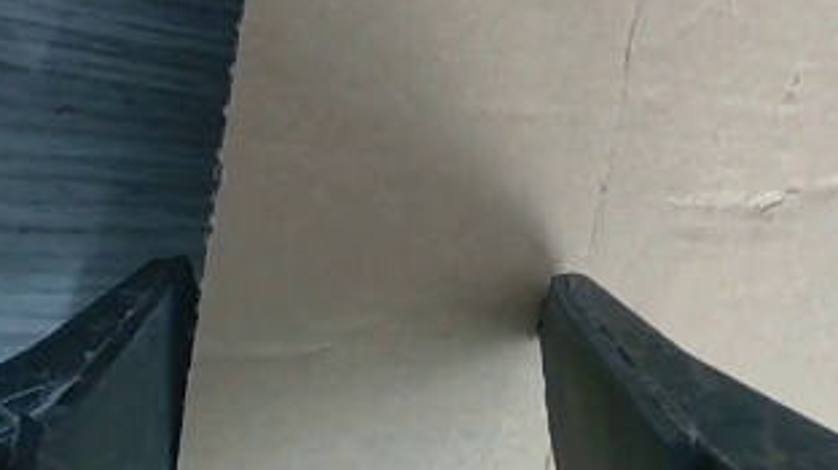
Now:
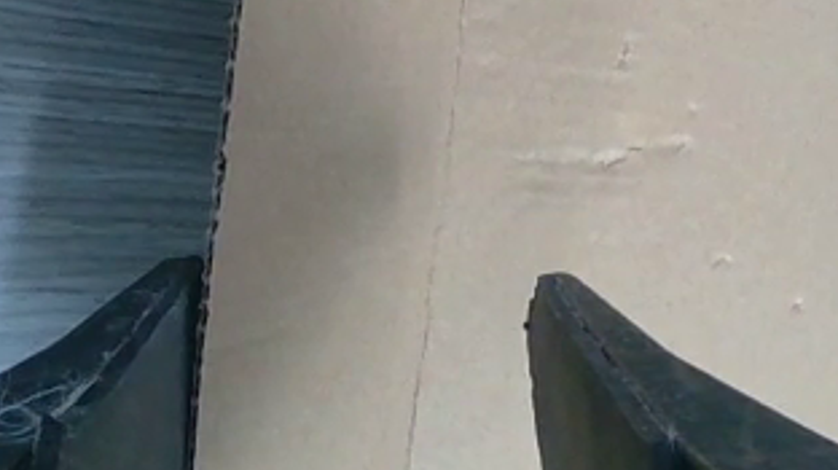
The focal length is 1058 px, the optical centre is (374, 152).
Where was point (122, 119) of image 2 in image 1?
hidden
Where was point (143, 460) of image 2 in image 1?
on the gripper
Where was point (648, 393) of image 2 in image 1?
on the gripper
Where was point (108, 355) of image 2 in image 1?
on the gripper
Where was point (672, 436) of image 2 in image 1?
on the gripper
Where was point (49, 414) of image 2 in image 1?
on the gripper
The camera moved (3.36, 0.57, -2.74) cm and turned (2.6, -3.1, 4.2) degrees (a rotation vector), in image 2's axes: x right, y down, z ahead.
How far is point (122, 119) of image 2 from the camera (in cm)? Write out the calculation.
Match in image 1: hidden, so can't triangulate
Estimated depth ≈ 18.5 cm
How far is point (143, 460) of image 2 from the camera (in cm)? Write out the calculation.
Match in image 1: it moves with the camera, so can't triangulate
Estimated depth ≈ 10.7 cm
